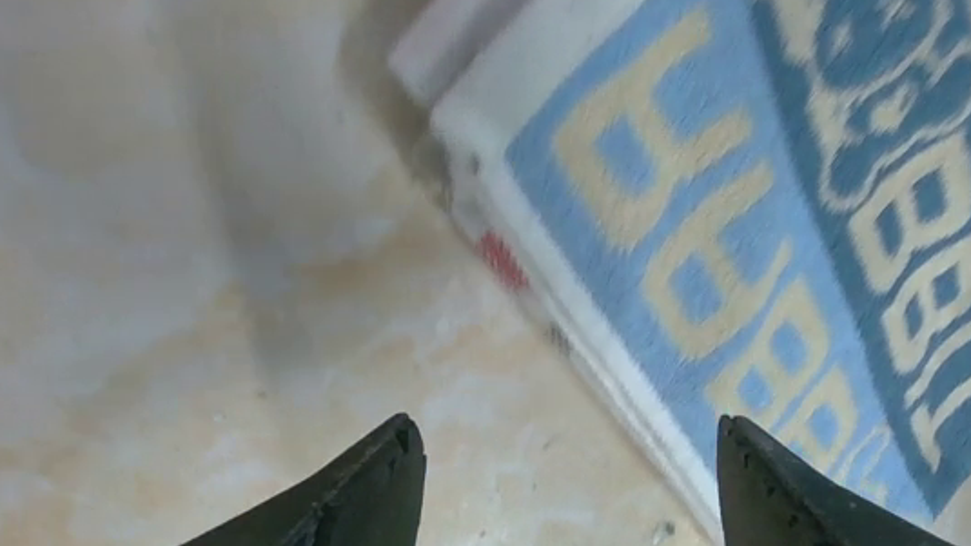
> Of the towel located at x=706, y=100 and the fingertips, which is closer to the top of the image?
the towel located at x=706, y=100
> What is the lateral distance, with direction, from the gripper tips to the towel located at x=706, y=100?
0.030 meters right
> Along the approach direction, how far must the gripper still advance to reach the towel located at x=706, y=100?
0.068 meters
